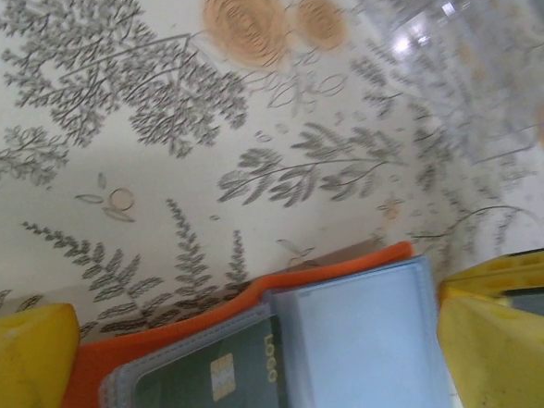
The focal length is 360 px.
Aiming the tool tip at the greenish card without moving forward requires 0.007 m to the left and 0.027 m down.
